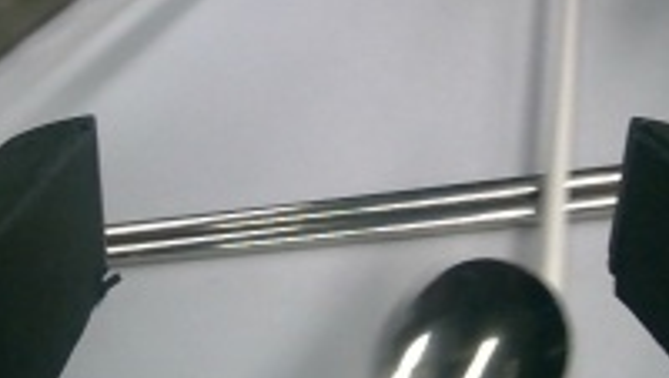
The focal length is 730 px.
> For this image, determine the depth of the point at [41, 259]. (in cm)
~7.8 centimeters.
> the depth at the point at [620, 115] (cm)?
~23.2 centimeters.
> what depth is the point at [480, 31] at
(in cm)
~24.3 centimeters.
